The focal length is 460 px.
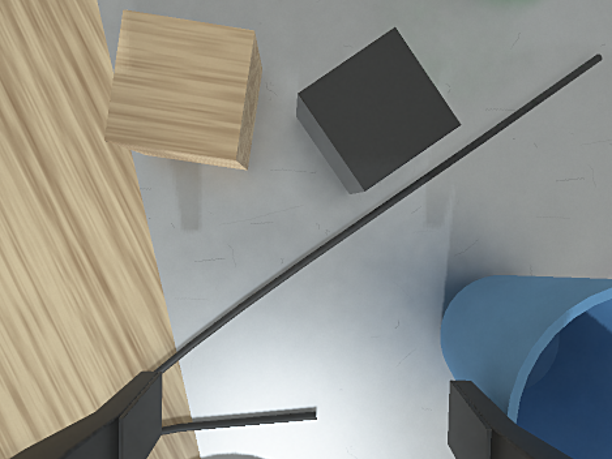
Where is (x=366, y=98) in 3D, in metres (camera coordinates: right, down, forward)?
(0.024, -0.052, 0.179)

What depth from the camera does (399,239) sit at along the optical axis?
231 millimetres

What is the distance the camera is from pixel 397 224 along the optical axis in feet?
0.755

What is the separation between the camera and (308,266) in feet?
0.753

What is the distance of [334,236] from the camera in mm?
227

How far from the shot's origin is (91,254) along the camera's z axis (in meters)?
0.226

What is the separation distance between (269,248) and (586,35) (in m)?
0.194

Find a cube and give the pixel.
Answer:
(375, 112)

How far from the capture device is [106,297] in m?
0.228

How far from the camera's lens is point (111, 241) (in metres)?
0.226

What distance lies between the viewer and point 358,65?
7.02 inches

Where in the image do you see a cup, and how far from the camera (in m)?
(604, 378), 0.203 m

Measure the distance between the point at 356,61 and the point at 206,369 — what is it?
16.2 cm

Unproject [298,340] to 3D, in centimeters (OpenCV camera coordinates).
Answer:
(-0.4, 5.6, 23.1)

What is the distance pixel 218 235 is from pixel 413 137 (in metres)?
0.106

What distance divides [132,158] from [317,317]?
0.122 meters
